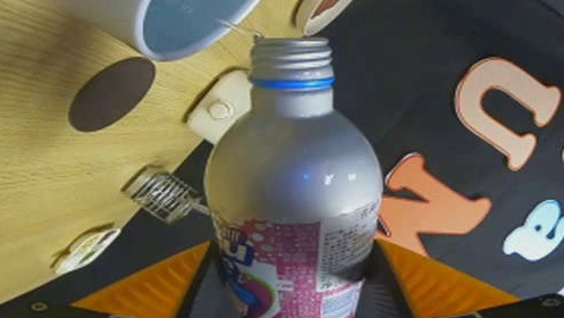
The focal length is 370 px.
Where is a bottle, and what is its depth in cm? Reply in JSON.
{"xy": [292, 172], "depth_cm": 10.6}
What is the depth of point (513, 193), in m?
0.653
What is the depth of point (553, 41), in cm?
62.8
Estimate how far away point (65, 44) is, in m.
0.196
